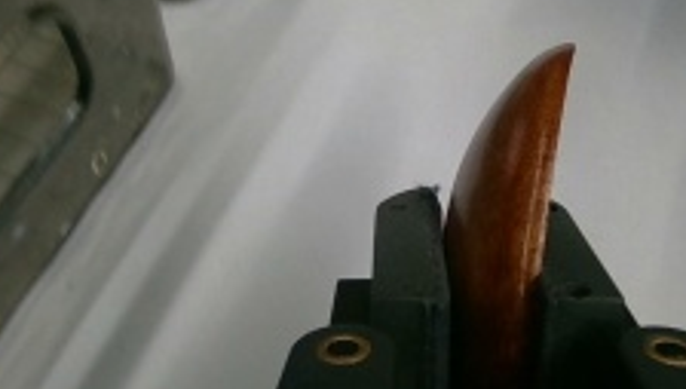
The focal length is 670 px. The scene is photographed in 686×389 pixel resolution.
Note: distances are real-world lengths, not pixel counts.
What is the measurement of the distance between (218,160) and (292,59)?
0.041m

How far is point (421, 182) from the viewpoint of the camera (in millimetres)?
187

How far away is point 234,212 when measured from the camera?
178 millimetres

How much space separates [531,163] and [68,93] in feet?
0.353

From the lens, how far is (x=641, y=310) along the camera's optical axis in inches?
6.86

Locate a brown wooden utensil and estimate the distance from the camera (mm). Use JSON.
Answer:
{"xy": [509, 185], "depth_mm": 82}

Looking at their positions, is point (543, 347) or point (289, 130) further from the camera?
point (289, 130)

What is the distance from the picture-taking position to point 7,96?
18.8cm

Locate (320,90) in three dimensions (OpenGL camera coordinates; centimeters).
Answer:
(-0.6, 3.1, -19.9)

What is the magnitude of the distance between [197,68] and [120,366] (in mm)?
87

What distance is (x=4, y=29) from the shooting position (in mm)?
117

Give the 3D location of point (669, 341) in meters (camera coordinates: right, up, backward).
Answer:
(0.036, -0.016, -0.069)

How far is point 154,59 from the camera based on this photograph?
0.176 metres

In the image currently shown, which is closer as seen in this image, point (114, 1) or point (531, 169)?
point (531, 169)

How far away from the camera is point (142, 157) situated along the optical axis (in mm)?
184

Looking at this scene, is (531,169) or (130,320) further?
(130,320)

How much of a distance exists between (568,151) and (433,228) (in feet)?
0.380

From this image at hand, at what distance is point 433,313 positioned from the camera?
77 mm
